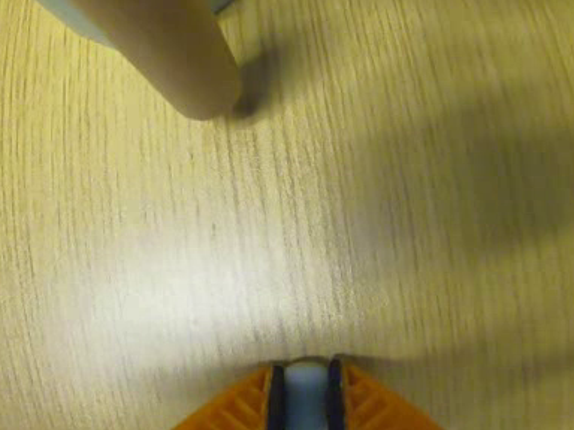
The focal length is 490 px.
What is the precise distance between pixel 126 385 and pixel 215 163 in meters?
0.09

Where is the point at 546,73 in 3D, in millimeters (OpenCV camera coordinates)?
(89, -53, 141)

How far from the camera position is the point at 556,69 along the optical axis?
141mm

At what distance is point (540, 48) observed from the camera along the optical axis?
0.14 meters

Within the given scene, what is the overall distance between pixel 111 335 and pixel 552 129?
0.543 ft

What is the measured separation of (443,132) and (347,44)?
45 millimetres

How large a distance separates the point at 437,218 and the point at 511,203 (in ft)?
0.08

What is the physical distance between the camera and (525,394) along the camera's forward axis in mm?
137

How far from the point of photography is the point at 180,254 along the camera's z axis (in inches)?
5.86

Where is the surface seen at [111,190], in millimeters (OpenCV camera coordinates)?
(-58, -8, 151)

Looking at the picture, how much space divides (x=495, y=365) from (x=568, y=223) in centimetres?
5.7

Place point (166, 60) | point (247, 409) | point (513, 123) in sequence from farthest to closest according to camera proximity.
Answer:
point (513, 123) > point (247, 409) > point (166, 60)

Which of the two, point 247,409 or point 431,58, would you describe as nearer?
point 247,409

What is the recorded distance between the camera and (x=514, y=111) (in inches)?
5.57

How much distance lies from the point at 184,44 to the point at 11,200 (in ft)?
0.35

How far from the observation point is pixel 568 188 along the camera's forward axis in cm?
13.9

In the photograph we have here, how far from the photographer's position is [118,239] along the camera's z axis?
151mm

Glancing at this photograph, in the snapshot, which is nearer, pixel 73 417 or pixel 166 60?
pixel 166 60

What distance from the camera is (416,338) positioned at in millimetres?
141

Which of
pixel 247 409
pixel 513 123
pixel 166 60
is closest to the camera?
pixel 166 60

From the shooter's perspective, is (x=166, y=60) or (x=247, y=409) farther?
(x=247, y=409)

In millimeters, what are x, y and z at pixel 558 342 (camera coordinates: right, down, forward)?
(89, 50, 137)

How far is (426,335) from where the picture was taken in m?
0.14
